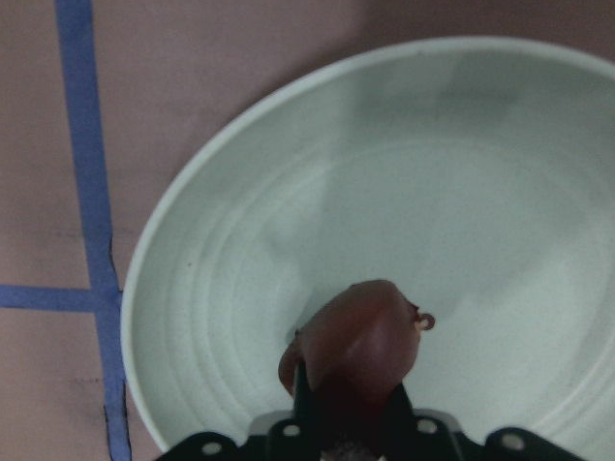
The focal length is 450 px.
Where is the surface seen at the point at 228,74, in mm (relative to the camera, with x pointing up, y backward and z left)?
(46, -133, 24)

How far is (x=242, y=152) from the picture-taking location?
12.4 cm

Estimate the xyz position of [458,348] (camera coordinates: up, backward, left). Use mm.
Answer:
(-45, -172, -58)

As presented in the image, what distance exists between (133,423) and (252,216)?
11.3cm

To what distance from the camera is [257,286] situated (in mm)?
159

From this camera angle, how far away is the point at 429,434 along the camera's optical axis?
0.11 m

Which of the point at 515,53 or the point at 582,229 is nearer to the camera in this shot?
the point at 515,53

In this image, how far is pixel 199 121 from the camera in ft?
0.45

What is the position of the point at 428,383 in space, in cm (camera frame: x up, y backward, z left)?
(-6.1, -17.9, -4.9)

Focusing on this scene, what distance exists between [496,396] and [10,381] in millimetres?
198

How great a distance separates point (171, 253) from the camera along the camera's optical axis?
138 mm

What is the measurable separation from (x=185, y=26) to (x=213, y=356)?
113 millimetres

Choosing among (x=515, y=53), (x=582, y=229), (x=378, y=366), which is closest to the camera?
(x=515, y=53)

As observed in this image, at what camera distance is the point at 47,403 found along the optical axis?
18.7 cm

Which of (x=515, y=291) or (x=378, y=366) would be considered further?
(x=515, y=291)

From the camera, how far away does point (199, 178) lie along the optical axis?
0.12 meters

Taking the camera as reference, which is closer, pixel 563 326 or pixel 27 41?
pixel 27 41

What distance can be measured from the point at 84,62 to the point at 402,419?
0.14 metres

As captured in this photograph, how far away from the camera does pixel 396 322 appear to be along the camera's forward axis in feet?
0.43

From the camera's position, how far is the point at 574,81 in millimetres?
114

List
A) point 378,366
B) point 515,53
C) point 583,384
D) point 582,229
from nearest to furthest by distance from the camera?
point 515,53, point 378,366, point 582,229, point 583,384

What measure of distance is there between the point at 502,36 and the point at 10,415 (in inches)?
9.23
